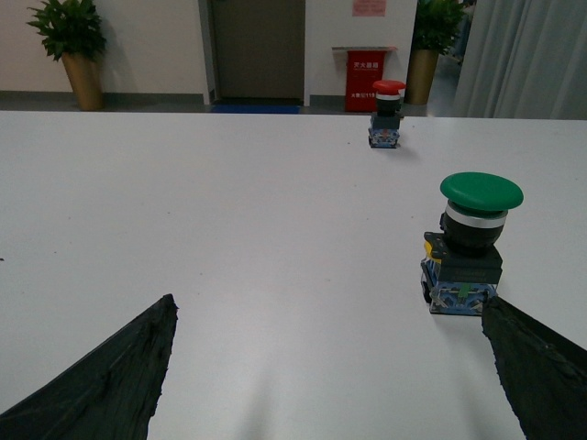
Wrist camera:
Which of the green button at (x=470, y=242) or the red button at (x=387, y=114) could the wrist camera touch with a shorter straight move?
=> the green button
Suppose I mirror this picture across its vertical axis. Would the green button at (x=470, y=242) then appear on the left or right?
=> left
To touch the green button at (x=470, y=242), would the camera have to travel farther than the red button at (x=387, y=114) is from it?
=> no
